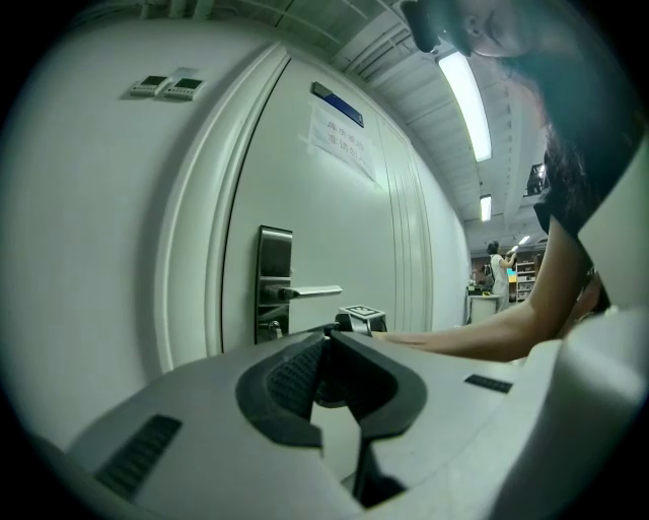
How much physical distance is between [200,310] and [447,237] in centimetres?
157.5

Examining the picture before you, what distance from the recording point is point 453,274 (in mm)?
1152

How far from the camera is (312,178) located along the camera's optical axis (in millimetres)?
361

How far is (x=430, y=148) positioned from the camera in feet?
4.036

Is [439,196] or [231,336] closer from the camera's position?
[231,336]

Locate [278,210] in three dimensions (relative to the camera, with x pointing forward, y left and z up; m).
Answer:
(0.303, 0.099, 0.103)

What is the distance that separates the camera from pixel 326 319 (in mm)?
350

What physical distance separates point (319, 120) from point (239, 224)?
1.440ft

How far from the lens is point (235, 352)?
0.068 metres

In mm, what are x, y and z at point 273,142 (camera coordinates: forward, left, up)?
(303, 126, 281)

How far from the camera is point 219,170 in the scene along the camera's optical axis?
0.228m

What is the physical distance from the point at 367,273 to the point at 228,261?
14.33 inches

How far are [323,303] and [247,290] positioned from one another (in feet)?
0.565

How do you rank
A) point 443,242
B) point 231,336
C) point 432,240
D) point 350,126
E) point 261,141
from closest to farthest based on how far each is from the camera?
point 231,336 → point 261,141 → point 350,126 → point 432,240 → point 443,242

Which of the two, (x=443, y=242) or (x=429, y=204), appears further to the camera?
(x=443, y=242)

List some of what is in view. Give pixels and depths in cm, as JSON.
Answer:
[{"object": "lock plate", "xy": [274, 279], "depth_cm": 27.7}]

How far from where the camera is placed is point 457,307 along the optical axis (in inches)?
49.35

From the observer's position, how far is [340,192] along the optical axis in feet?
1.351
